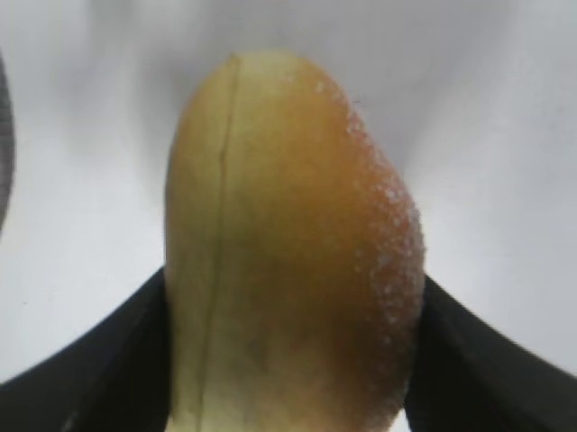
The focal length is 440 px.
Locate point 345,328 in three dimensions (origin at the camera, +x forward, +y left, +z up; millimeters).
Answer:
(83, -10, -24)

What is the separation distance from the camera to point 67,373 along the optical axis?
2.77 inches

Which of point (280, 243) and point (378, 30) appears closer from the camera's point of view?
point (280, 243)

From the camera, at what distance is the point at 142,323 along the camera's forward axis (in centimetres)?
8.7

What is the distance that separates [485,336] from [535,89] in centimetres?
8.3

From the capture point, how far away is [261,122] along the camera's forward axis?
0.273 ft

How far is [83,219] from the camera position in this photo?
0.154 metres

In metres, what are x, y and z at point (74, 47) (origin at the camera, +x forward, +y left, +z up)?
(0.129, 0.062, 0.044)

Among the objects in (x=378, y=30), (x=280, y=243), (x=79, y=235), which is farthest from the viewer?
(x=79, y=235)

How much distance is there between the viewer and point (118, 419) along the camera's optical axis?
0.073 m

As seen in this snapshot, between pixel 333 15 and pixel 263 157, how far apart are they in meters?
0.063

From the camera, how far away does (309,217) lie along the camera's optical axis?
8.0cm

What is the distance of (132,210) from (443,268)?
0.365 feet

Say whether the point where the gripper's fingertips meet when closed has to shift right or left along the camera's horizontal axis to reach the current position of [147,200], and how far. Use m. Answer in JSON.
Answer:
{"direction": "left", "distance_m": 0.047}

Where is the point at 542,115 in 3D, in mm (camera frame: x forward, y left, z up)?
(134, -76, 25)

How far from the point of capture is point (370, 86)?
0.131 metres

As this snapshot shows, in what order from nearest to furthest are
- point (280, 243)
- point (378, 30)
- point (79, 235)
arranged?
point (280, 243) < point (378, 30) < point (79, 235)

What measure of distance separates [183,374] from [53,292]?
0.335 ft

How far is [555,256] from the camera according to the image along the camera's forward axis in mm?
156

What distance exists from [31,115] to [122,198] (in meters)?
0.037

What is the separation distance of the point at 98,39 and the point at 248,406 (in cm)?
10.6

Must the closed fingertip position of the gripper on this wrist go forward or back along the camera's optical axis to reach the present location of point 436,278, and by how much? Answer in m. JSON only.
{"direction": "forward", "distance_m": 0.040}

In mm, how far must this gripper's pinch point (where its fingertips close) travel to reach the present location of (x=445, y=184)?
65

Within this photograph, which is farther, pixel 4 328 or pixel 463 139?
pixel 4 328

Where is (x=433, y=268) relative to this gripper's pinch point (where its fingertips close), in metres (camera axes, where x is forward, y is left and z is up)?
(0.038, -0.052, 0.001)

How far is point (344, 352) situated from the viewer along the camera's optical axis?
0.274ft
